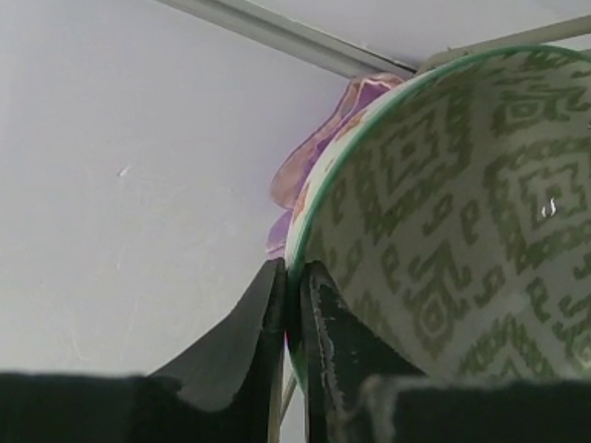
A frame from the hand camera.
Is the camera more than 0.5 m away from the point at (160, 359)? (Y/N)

Y.

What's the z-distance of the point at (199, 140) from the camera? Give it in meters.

0.636

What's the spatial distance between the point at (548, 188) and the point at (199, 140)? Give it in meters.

0.494

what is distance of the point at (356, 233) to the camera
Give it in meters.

0.160

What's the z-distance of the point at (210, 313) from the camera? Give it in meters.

0.674

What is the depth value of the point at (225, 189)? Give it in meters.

0.652

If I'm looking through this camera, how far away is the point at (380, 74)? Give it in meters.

0.617

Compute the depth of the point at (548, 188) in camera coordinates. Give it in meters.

0.182

